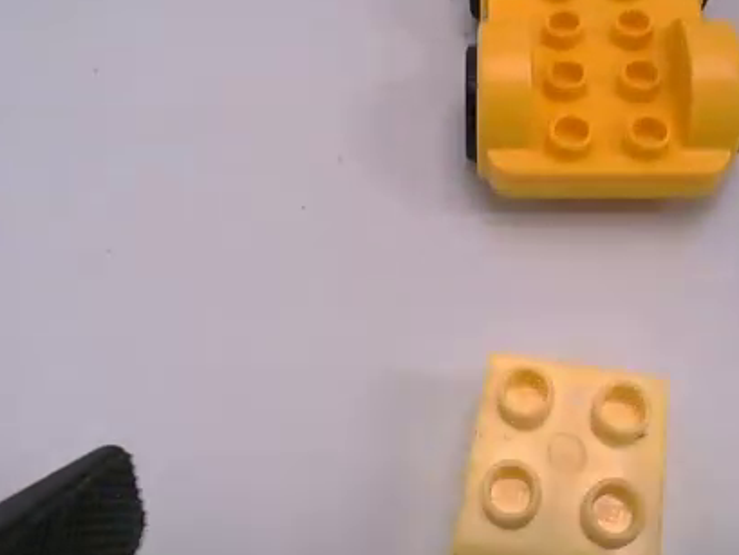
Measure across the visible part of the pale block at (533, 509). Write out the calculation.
Physical size ≈ 2.8 cm
Opposite edges: (461, 503), (661, 520)
Size in pixels = √((661 - 461)² + (520 - 503)²) = 201 px
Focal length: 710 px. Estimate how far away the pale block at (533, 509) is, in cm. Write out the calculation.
Distance from the camera = focal length × physical size / size in pixels = 710 × 2.8 / 201 = 9.9 cm
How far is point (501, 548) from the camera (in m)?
0.10
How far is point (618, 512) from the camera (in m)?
0.10
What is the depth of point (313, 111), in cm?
18.2
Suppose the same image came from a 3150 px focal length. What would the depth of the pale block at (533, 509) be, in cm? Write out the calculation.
Distance from the camera = focal length × physical size / size in pixels = 3150 × 2.8 / 201 = 43.9 cm
